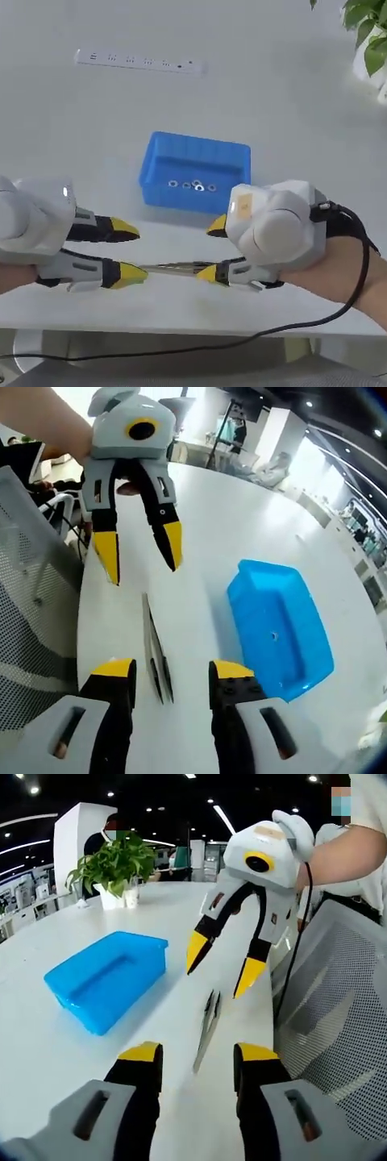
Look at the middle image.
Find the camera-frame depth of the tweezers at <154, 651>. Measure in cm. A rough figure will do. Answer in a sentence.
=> From the lens, the tweezers at <154, 651> are about 15 cm away.
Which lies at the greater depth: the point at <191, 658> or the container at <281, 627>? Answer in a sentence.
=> Given the point at <191, 658> and the container at <281, 627>, the farther one from the lens is the container at <281, 627>.
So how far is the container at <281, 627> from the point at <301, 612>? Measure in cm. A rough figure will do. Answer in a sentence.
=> The distance separating the container at <281, 627> and the point at <301, 612> is roughly 4 cm.
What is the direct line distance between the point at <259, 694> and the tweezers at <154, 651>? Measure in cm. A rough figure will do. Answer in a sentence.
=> The vector from the point at <259, 694> to the tweezers at <154, 651> has a length of 11 cm.
